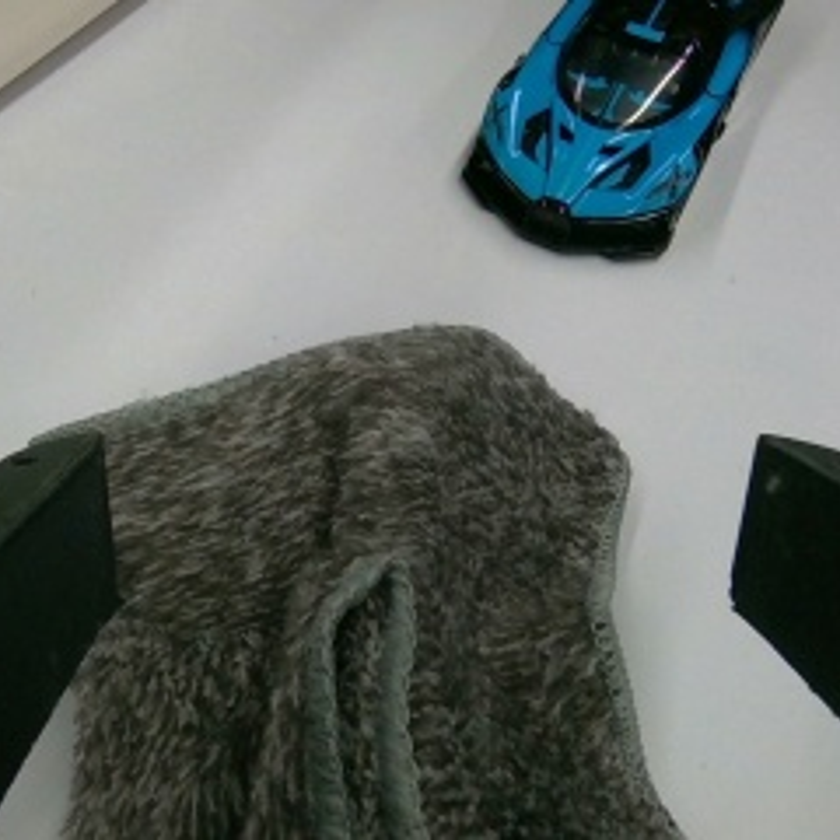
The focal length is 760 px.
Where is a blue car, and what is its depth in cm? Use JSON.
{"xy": [600, 127], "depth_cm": 22.7}
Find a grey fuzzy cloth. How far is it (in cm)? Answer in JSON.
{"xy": [355, 673], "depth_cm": 11.0}
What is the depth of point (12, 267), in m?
0.230
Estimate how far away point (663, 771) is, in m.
0.161
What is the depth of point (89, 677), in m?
0.147
